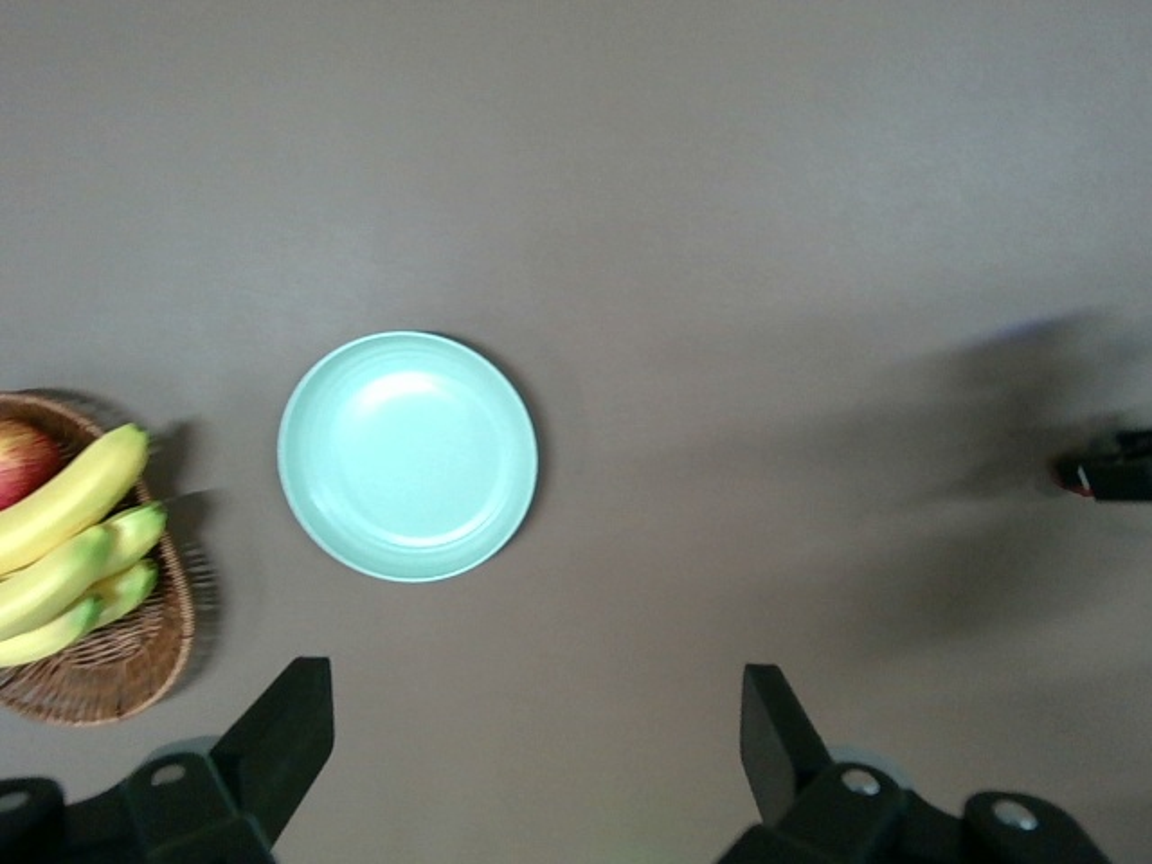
### For a two-finger grasp, how wide is the mint-green plate? Roughly is fine.
20cm

### What depth would a depth sensor at the camera report for the wicker basket? Roughly is fine.
58cm

